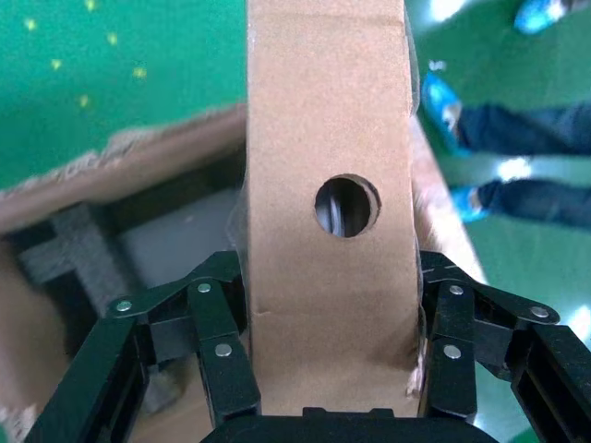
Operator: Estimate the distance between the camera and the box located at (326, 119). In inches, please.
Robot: 4.5 inches
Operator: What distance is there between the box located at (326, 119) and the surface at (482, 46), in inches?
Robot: 45.4 inches
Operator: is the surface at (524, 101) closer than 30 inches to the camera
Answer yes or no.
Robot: no
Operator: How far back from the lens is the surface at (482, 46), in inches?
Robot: 41.8 inches
